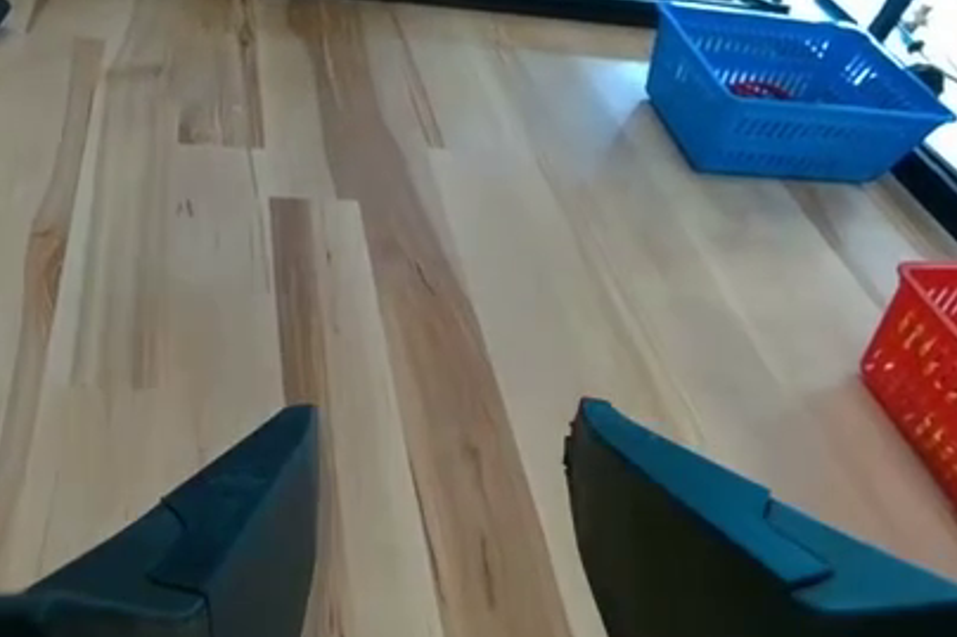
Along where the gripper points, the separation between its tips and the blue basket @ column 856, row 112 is 34cm.
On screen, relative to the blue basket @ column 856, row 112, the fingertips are lower.
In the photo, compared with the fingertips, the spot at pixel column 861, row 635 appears lower.
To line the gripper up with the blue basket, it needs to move 25cm to the right.
